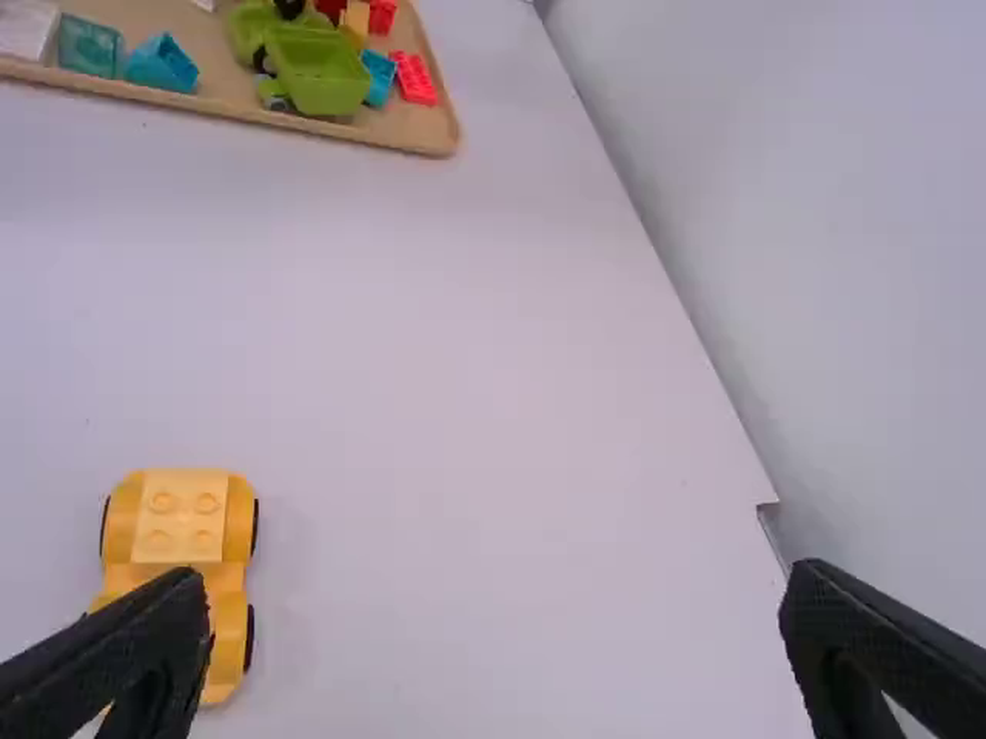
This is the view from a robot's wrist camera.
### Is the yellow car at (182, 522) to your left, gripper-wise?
Yes

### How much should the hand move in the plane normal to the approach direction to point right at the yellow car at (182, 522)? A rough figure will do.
13 cm to the left; 8 cm down

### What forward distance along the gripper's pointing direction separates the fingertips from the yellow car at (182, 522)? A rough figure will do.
Around 12 cm

